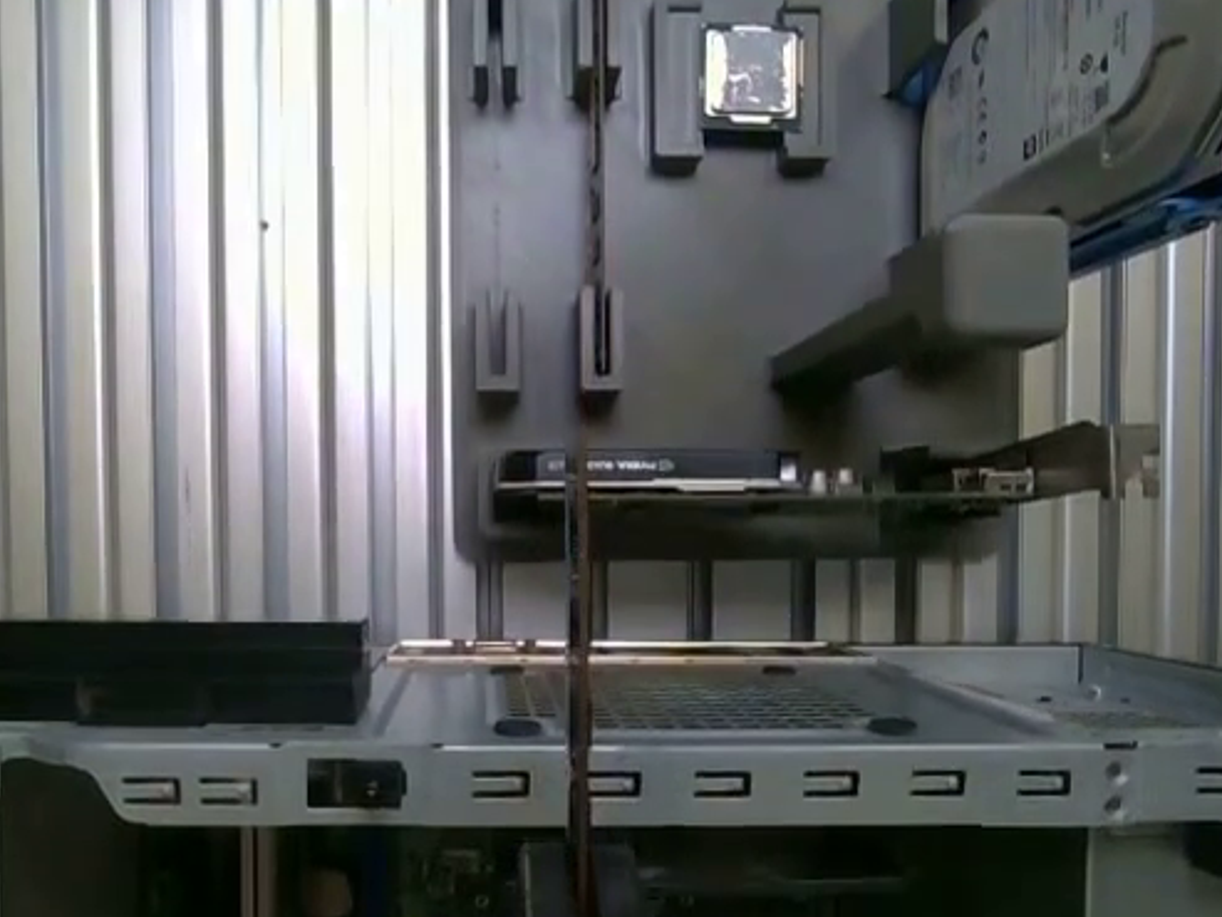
<question>Where is the silver hard drive at (1096, 90) relative to the processor chip at (749, 60) in the image, left or right?</question>
<answer>Right.</answer>
<question>Given a 1.9 cm finger opening, is the processor chip at (749, 60) narrow enough? (Y/N)</question>
<answer>N.</answer>
